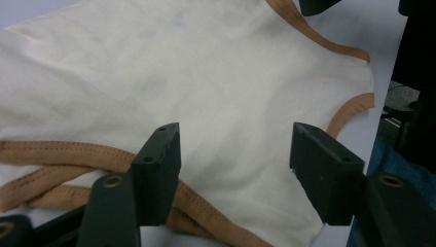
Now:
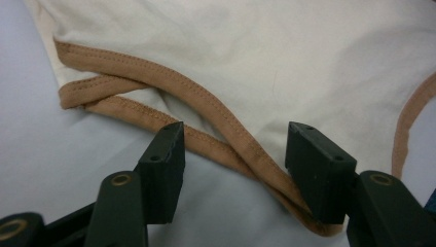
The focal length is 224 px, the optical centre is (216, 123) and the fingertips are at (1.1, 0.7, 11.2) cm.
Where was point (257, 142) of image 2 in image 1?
[207, 201]
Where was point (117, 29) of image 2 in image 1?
[57, 118]
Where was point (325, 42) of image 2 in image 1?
[253, 96]
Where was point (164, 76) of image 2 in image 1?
[111, 157]
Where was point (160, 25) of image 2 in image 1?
[101, 106]
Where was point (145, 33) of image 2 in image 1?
[87, 117]
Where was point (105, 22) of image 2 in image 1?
[43, 113]
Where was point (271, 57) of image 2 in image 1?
[210, 117]
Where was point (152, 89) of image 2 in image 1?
[101, 170]
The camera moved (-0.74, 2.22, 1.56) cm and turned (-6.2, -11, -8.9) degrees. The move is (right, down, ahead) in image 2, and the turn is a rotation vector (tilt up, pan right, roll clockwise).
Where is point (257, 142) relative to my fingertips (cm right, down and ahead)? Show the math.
Match in image 1: (207, 201)
Lens distortion: small
Corrected for the turn = (207, 201) rotated by (6.2, 11, 8.9) degrees = (240, 176)
Disparity in y = 176 - 142 = 34 px
Pixels from centre = 176 - 123 = 53 px
Depth = (focal length * move down - pixels from centre * move ahead) / disparity = (224 * 2.22 - 53 * 1.56) / 34 = (497.28 - 82.68) / 34 = 414.6 / 34 = 12.2 cm
Right of the camera = (x - centre x) * depth / focal length = (257 - 216) * 12.2 / 224 = 2.2 cm
Down from the camera = (y - centre y) * depth / focal length = (142 - 123) * 12.2 / 224 = 1.0 cm
Offset = (right, down, depth) - fingertips = (2.2, 1.0, 12.2) - (1.1, 0.7, 11.2) = (1.1, 0.3, 1.0) cm
If I closed now, would that point be between the fingertips? maybe
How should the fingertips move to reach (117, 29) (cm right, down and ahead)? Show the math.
Match in image 1: (57, 118)
Lens distortion: small
Corrected for the turn = (57, 118) rotated by (6.2, 11, 8.9) degrees = (117, 76)
Disparity in y = 76 - 29 = 47 px
Pixels from centre = 76 - 123 = -47 px
Depth = (focal length * move down - pixels from centre * move ahead) / disparity = (224 * 2.22 - (-47) * 1.56) / 47 = (497.28 - (-73.32)) / 47 = 570.6 / 47 = 12.1 cm
Right of the camera = (x - centre x) * depth / focal length = (117 - 216) * 12.1 / 224 = -5.3 cm
Down from the camera = (y - centre y) * depth / focal length = (29 - 123) * 12.1 / 224 = -5.1 cm
Offset = (right, down, depth) - fingertips = (-5.3, -5.1, 12.1) - (1.1, 0.7, 11.2) = (-6.4, -5.8, 0.9) cm
If I closed now, would that point be between the fingertips? no
